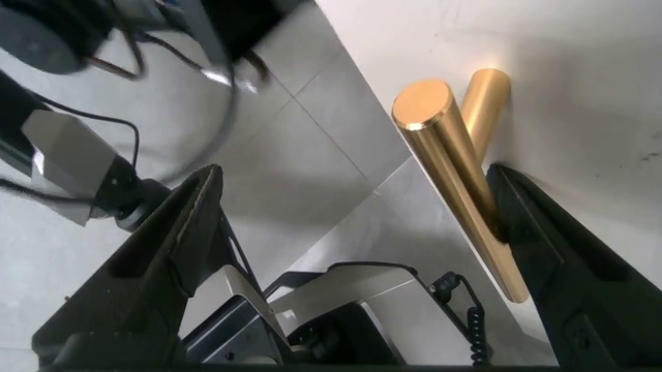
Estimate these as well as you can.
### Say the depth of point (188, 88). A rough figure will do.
roughly 23 inches

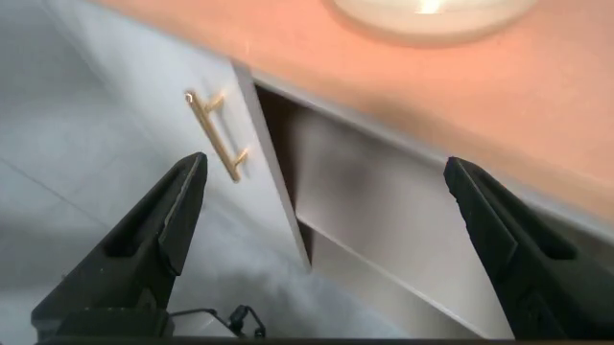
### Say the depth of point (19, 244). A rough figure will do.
roughly 25 inches

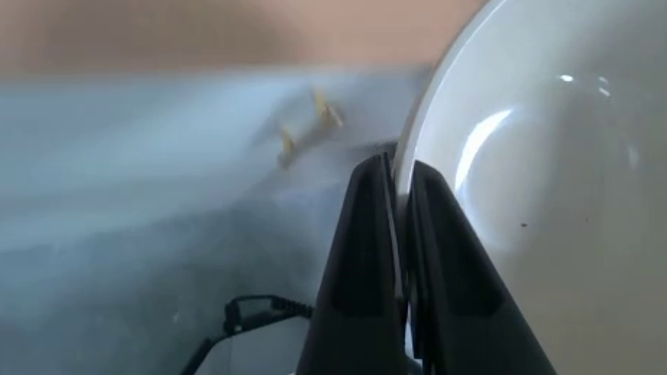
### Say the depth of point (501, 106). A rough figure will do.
roughly 6 inches

